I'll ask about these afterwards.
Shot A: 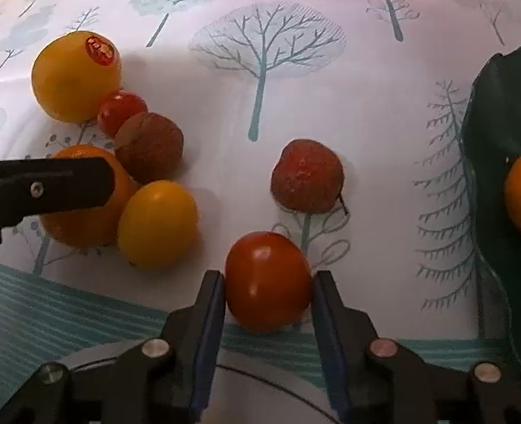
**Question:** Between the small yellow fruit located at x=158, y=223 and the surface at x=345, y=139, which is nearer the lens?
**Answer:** small yellow fruit located at x=158, y=223

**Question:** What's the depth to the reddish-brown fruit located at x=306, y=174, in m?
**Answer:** 0.133

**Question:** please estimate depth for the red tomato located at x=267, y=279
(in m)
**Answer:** 0.114

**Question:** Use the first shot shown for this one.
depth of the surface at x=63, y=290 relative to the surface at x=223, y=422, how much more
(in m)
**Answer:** 0.026

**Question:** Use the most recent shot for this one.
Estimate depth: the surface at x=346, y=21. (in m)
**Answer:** 0.211

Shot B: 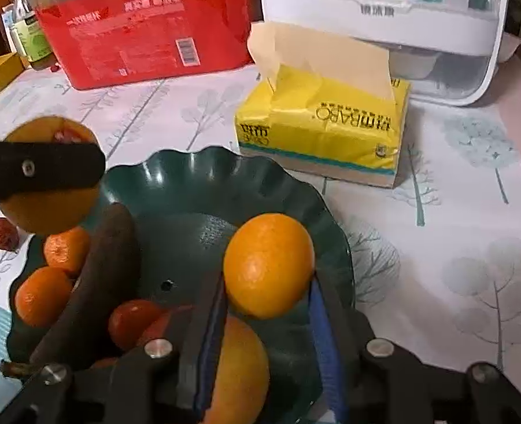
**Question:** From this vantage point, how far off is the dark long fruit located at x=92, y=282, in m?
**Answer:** 0.200

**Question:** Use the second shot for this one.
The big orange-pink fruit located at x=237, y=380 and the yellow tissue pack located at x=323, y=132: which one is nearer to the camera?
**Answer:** big orange-pink fruit

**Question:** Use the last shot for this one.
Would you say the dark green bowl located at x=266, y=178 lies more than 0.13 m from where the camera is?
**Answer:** yep

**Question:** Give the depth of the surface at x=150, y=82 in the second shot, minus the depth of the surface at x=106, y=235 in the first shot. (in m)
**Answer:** 0.303

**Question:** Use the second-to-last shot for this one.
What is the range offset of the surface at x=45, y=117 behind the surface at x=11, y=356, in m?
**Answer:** 0.064

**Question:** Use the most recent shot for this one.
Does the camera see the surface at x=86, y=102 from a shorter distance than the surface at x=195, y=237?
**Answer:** nope

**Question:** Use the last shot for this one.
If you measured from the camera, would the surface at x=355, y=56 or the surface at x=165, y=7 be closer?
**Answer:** surface at x=355, y=56

